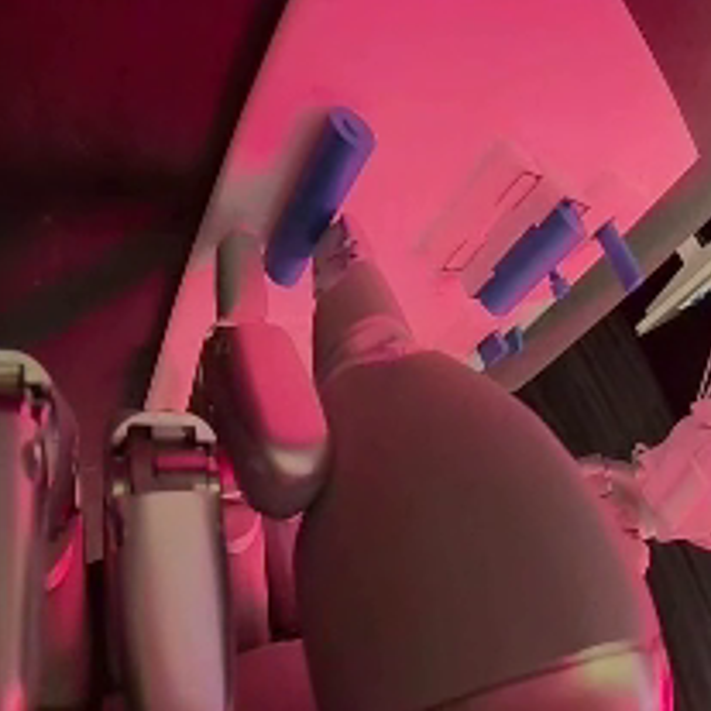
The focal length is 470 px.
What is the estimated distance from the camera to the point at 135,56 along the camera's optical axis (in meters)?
0.08

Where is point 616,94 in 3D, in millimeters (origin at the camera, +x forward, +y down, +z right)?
(178, -94, 118)

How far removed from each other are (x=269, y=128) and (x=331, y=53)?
0.02 meters

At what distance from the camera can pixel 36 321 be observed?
123mm

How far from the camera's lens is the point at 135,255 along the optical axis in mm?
128

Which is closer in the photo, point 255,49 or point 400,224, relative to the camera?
point 255,49

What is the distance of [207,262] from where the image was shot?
14.0cm

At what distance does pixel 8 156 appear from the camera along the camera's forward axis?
3.27 inches

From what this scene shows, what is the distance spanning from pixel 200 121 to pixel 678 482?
1.339ft

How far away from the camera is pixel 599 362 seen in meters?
2.21

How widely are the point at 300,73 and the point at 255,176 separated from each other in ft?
0.09

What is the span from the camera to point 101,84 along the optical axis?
0.08 meters

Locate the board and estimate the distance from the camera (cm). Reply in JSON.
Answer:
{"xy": [389, 25], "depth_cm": 10.6}

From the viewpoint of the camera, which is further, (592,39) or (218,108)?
(592,39)

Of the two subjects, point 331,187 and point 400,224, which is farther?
point 400,224

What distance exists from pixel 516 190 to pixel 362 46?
0.310ft

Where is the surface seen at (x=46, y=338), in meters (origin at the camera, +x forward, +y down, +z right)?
(0.131, -0.005, -0.101)

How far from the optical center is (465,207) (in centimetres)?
18.7
